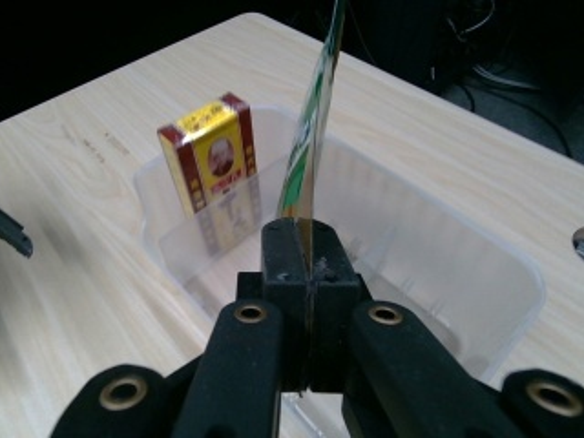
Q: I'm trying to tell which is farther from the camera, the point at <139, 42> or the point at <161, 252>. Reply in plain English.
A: The point at <139, 42>, by depth.
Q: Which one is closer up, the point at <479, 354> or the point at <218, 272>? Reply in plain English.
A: That's the point at <479, 354>.
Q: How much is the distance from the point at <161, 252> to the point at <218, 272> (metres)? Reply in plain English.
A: Around 0.062 meters.
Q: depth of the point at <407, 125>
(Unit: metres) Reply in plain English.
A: Close to 0.443 meters.
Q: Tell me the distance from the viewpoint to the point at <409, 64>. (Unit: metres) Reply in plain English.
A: I'd say 1.400 meters.
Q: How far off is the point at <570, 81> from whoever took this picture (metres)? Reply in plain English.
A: 1.324 meters.
